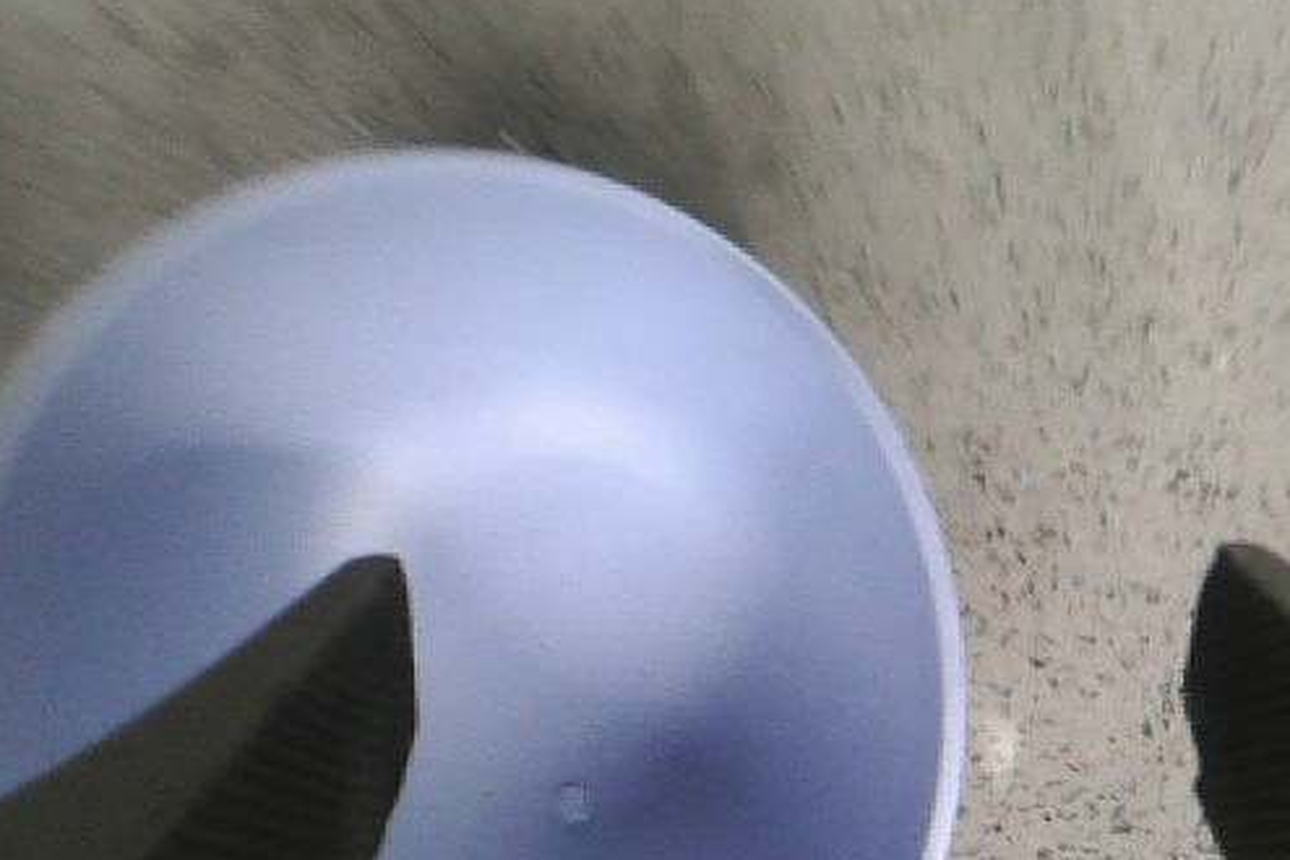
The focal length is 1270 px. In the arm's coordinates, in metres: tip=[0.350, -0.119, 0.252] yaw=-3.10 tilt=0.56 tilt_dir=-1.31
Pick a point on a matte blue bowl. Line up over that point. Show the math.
Matte blue bowl: at (488, 368)
Going straight down, the gripper lands at: (887, 601)
Offset right in the picture ~ -0.077 m
Offset up in the picture ~ 0.042 m
Picture right, in the arm's axes = (cos(yaw), sin(yaw)) = (cos(-3.10), sin(-3.10)) = (-0.999, -0.042)
Picture up, in the arm's axes = (-sin(yaw), cos(yaw)) = (0.042, -0.999)
Move = offset right * picture right + offset up * picture up = -0.077 * (-0.999, -0.042) + 0.042 * (0.042, -0.999) = (0.079, -0.039) m
New position = tip + move = (0.350, -0.119) + (0.079, -0.039) = (0.429, -0.158) m
Distance to move = sqrt(0.079**2 + (-0.039)**2) = 0.088 m
Lined up before the move (within 0.02 m)? 0.088 >= 0.02, so no
